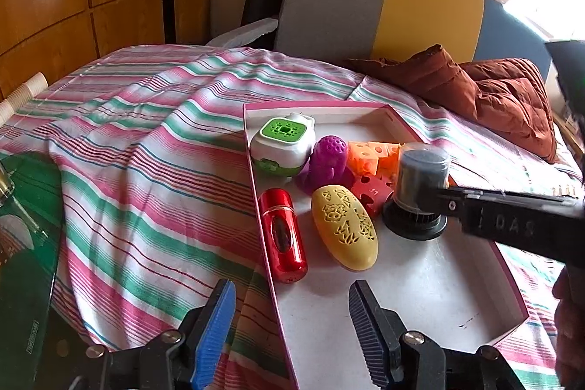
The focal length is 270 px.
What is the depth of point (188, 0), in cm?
87.4
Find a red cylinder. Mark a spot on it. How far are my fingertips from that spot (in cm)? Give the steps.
Where the fingertips would meet: at (290, 284), depth ≈ 13.1 cm
Red cylinder: at (287, 260), depth ≈ 17.0 cm
Forward = object depth − fingertip depth = 17.0 − 13.1 = 3.9 cm
Right of the fingertips ≈ -0.2 cm
Down from the fingertips ≈ -0.5 cm
Total distance = √(forward² + right² + down²) = √(3.9² + (-0.2)² + (-0.5)²) = 3.9 cm
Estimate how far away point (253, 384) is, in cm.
13.6
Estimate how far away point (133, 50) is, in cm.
53.0
